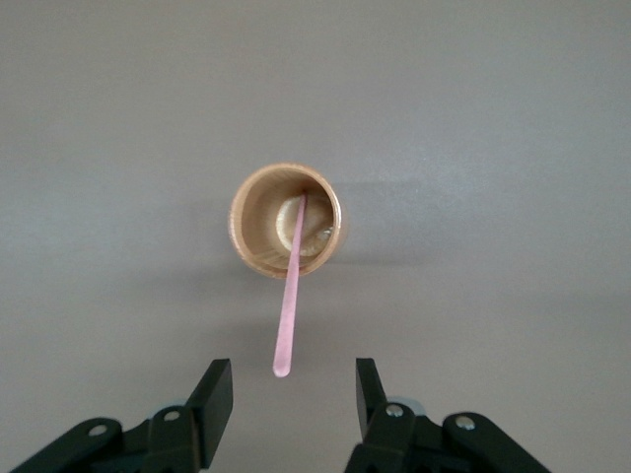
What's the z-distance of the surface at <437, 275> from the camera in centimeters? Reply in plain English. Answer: The surface at <437, 275> is at a depth of 38.1 centimetres.
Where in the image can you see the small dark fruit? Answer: The camera can't see the small dark fruit from here.
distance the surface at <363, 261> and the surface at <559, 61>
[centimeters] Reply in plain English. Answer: Going straight from the surface at <363, 261> to the surface at <559, 61> covers 26.9 centimetres.
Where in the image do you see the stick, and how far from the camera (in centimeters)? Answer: <291, 302>, 24.4 centimetres
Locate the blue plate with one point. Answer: This photo doesn't show any blue plate.
